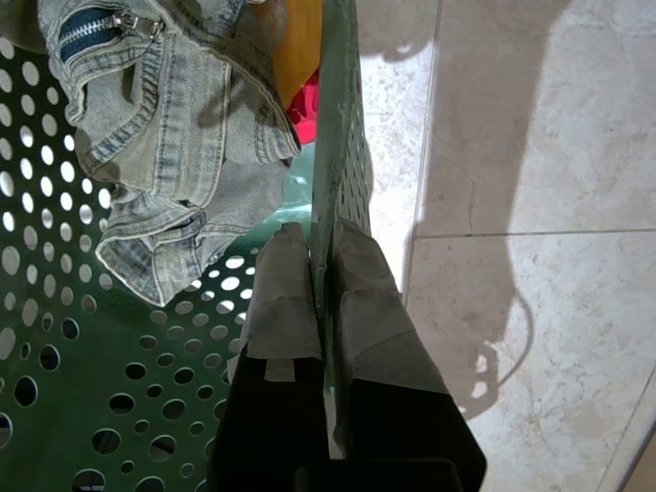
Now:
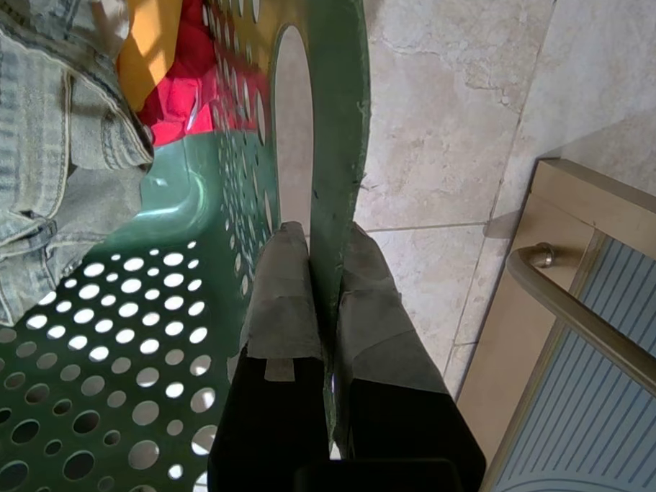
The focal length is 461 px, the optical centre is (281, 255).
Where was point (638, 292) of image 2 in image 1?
out of view
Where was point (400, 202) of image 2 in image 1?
[609, 202]
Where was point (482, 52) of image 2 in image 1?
out of view
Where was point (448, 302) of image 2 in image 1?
out of view
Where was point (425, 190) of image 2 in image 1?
[642, 189]
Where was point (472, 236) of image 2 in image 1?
out of view
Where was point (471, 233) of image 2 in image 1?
out of view
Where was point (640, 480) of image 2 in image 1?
out of view
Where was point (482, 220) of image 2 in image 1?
out of view
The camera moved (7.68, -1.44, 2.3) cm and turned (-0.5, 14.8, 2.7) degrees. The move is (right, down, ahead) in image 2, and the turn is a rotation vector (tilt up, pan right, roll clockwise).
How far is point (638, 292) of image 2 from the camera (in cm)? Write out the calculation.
In image 1: out of view, so can't triangulate
Estimated depth ~ 46.6 cm
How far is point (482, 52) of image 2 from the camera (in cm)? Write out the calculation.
In image 1: out of view, so can't triangulate
Estimated depth ~ 48.9 cm
